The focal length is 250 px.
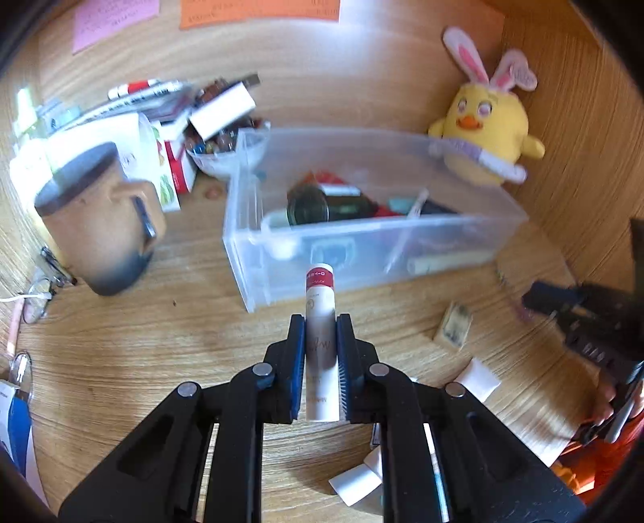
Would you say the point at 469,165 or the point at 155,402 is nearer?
the point at 155,402

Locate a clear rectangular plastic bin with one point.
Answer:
[258, 258]

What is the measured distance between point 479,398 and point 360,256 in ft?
0.46

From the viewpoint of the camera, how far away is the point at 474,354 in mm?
164

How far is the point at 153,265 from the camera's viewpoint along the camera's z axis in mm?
198

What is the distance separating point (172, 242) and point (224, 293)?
0.09m

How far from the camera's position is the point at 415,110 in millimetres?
348

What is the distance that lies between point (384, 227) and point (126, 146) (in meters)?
0.22

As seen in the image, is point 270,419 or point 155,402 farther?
point 155,402

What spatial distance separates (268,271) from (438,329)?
135 millimetres

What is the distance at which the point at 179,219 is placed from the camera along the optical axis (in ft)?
0.79

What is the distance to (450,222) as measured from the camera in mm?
151

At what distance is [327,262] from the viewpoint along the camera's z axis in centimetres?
15.9

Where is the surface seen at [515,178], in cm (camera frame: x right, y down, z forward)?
(27.0, -11.3, 25.3)

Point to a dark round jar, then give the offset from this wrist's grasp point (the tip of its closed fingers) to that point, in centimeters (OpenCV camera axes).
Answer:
(308, 207), offset (-0.9, -7.2, 4.1)

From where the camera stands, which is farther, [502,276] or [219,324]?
[502,276]

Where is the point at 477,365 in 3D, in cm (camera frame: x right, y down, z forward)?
(12.3, 8.3, 15.3)

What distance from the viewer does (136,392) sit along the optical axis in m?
0.12

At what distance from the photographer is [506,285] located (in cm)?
21.2
